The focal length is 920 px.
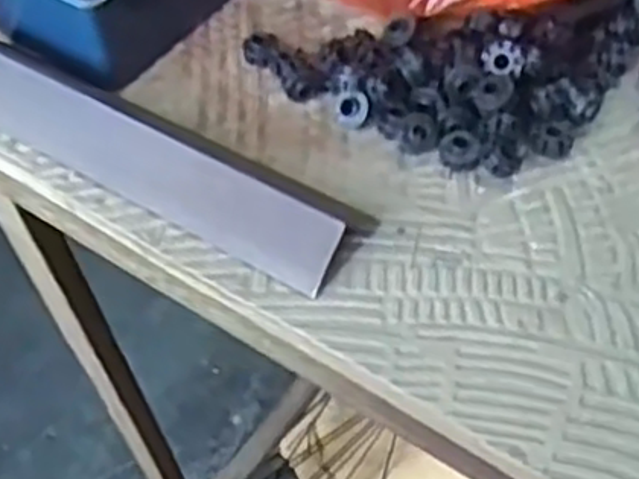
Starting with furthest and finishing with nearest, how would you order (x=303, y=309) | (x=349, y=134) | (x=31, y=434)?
(x=31, y=434) → (x=349, y=134) → (x=303, y=309)

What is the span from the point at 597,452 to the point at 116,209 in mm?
236

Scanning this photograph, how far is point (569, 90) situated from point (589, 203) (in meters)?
0.06

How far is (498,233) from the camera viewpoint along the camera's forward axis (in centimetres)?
40.4

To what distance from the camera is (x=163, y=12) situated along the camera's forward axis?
0.49m

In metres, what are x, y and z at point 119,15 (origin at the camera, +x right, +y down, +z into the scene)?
(-0.100, -0.111, 0.459)

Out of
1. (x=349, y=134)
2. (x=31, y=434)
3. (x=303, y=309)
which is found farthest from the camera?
(x=31, y=434)

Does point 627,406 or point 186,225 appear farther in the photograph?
point 186,225

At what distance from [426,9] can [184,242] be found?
171 mm

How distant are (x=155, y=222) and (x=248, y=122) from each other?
2.92 inches

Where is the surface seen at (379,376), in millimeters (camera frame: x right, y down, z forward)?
(24, 54, 362)

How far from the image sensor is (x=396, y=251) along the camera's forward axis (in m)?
0.40

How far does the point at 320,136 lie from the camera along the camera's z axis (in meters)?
0.45

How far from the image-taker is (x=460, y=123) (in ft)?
1.41

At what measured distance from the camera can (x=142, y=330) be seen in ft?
4.49

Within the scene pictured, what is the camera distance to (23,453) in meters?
1.28

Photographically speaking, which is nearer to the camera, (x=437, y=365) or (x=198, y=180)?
(x=437, y=365)

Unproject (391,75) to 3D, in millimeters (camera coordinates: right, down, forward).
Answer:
(34, -78, 438)

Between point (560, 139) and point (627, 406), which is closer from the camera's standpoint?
point (627, 406)

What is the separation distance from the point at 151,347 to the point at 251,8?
0.93 m

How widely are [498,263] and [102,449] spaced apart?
0.97 m

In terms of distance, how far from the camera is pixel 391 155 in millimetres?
440

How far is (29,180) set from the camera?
0.44 meters
